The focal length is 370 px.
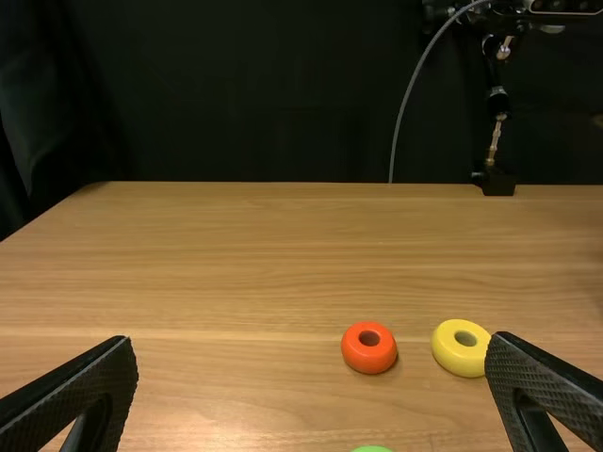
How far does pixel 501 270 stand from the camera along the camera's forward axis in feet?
1.308

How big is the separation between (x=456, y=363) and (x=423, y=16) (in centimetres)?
52.3

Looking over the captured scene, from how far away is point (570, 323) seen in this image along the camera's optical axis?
32.7cm

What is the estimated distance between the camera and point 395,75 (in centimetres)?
61.8

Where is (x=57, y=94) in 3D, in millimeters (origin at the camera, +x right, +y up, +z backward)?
(-365, 192, -540)

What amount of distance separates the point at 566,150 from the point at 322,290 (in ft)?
2.017

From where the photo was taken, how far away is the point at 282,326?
32.9cm

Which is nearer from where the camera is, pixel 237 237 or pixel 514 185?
pixel 237 237

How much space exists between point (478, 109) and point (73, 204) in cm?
68.5

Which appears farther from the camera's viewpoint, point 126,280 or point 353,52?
point 353,52

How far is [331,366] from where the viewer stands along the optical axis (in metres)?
0.288

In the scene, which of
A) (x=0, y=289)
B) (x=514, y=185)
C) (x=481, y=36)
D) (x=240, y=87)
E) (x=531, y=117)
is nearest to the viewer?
(x=0, y=289)

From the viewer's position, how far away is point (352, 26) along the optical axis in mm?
585

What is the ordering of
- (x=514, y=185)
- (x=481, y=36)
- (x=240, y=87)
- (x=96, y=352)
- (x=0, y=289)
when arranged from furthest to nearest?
(x=240, y=87), (x=514, y=185), (x=481, y=36), (x=0, y=289), (x=96, y=352)

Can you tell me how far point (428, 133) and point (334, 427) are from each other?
1.811 ft

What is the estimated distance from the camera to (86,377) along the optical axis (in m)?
0.067

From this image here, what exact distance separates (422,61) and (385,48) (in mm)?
65

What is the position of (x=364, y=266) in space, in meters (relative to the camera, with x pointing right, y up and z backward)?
(0.066, -0.047, -0.408)

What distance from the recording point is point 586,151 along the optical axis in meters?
0.692

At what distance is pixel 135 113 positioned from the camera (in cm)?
64.7

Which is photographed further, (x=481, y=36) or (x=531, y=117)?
(x=531, y=117)

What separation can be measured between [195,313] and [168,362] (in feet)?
0.190

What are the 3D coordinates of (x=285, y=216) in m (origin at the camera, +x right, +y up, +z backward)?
(-0.028, 0.011, -0.519)
